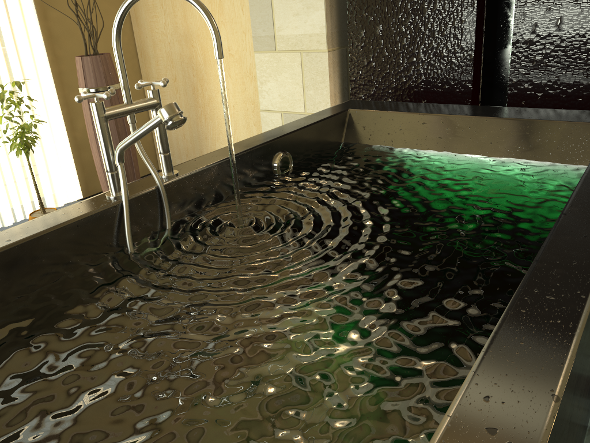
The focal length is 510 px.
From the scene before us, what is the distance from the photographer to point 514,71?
6.57 ft

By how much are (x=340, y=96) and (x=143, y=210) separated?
1581 millimetres

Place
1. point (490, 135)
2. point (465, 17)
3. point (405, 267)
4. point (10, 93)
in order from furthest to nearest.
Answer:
point (10, 93) > point (465, 17) > point (490, 135) > point (405, 267)

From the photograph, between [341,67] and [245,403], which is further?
[341,67]

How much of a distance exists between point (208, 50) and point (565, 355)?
10.2ft

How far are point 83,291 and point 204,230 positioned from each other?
327 mm

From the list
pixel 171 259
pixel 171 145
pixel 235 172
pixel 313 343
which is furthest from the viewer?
pixel 171 145

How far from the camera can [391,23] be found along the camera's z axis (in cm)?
222

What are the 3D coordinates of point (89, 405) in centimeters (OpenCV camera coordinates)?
(-30, 27, 73)

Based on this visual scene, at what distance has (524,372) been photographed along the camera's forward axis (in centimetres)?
57

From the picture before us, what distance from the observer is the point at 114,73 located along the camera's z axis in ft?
9.04

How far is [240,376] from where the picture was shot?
2.54 ft

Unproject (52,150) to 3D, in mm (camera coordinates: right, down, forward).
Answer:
(-1571, -407, 3313)

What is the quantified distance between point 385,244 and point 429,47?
1.34 m

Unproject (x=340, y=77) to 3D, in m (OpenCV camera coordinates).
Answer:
(0.23, -0.68, 2.57)

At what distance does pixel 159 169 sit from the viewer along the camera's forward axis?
4064 millimetres

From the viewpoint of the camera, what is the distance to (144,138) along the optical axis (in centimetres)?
391

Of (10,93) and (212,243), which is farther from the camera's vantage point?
(10,93)

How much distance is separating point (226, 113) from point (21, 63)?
247 cm

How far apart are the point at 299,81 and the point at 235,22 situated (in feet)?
2.65

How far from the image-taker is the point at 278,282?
39.8 inches

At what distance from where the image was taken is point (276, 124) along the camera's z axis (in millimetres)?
2780
